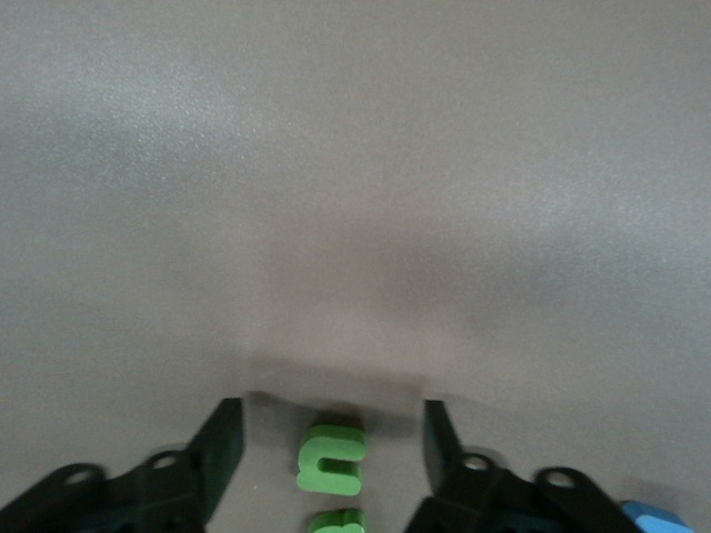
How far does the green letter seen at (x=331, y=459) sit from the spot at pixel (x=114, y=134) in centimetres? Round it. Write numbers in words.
Fourteen centimetres
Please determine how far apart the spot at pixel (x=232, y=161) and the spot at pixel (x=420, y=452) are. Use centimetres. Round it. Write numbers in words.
Thirteen centimetres
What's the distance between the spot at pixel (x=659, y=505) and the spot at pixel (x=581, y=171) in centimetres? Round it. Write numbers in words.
Thirteen centimetres
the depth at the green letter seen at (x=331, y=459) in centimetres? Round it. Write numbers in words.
Sixteen centimetres
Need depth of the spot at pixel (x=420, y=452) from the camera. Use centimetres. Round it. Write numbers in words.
Sixteen centimetres
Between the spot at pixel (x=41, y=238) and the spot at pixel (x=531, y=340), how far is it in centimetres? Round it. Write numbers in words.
Eighteen centimetres
